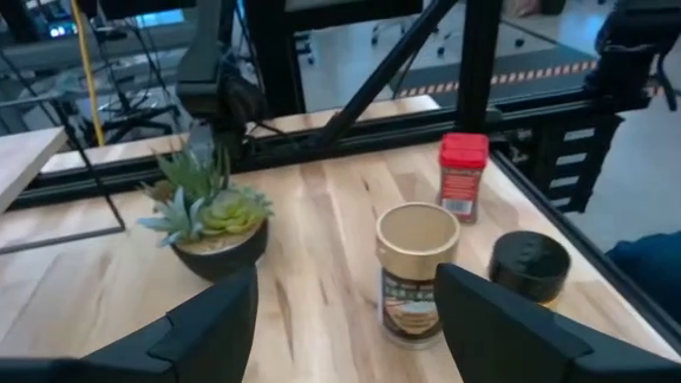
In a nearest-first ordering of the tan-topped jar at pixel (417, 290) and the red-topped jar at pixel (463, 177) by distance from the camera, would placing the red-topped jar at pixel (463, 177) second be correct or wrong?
Correct
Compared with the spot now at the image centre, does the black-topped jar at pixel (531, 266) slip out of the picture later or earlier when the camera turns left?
Earlier
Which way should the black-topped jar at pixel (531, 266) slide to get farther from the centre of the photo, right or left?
Right
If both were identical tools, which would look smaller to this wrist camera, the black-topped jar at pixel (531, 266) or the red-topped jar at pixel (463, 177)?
The red-topped jar
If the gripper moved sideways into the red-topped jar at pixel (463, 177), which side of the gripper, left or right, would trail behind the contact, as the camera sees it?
Left
